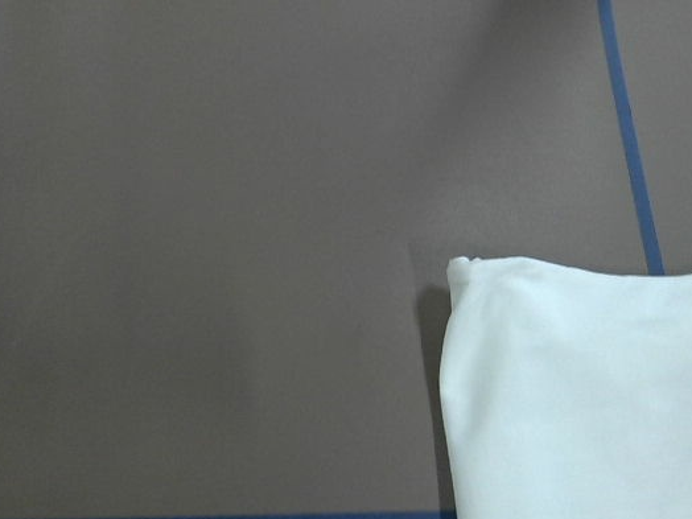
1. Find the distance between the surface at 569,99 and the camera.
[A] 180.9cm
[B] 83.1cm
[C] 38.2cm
C
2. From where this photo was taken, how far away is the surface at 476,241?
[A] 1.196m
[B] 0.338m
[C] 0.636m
B
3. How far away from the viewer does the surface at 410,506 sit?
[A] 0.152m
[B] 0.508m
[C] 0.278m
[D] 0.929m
C
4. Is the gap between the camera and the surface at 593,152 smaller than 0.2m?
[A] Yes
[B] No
B
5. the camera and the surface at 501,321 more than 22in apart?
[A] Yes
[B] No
B
